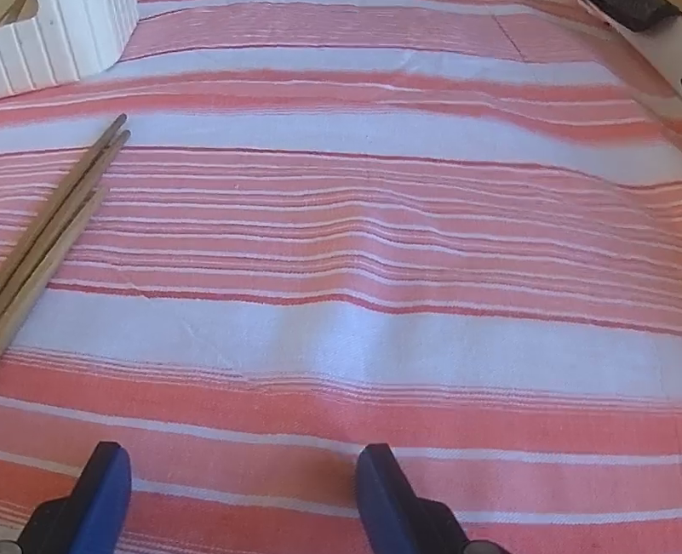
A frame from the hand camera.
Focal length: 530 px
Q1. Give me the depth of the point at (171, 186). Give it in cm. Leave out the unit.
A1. 19.6

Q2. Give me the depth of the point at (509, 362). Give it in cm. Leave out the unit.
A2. 14.7

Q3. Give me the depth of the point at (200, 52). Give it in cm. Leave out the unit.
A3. 28.2

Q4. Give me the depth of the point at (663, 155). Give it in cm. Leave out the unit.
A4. 21.9

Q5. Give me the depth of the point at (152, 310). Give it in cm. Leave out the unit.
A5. 15.4

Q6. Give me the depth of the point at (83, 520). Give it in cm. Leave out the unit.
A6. 7.8

